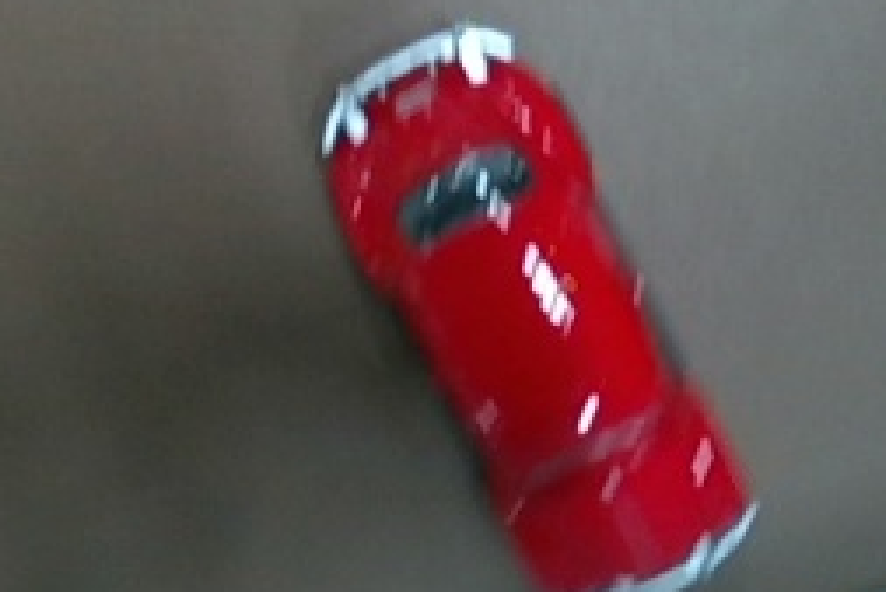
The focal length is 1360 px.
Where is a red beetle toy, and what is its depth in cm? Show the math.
Location: (460, 183)
Edges: (436, 372), (633, 273)
Span in the image = sqrt((633 - 436)^2 + (372 - 273)^2) = 220 px
Actual span ≈ 3.9 cm
Distance = focal length * actual span / span in the image = 1360 * 3.9 / 220 = 24.1 cm
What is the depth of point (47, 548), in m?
0.276
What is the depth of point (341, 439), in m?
0.271
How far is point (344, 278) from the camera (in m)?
0.263
